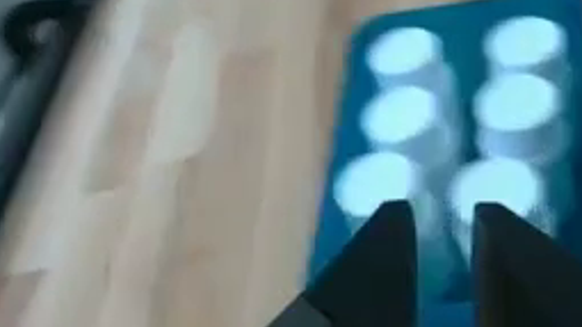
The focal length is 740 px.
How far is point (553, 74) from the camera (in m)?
0.346
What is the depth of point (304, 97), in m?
0.485
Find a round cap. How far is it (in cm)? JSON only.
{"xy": [377, 179], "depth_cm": 32.0}
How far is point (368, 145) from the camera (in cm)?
37.6
